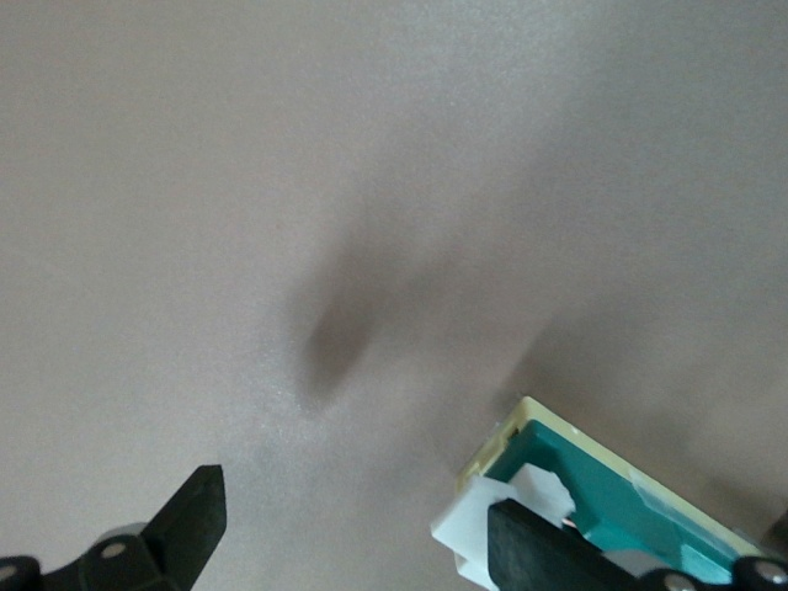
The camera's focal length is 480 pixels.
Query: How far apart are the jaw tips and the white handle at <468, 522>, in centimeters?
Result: Measured from the fingertips, the white handle at <468, 522> is 3.9 centimeters away.
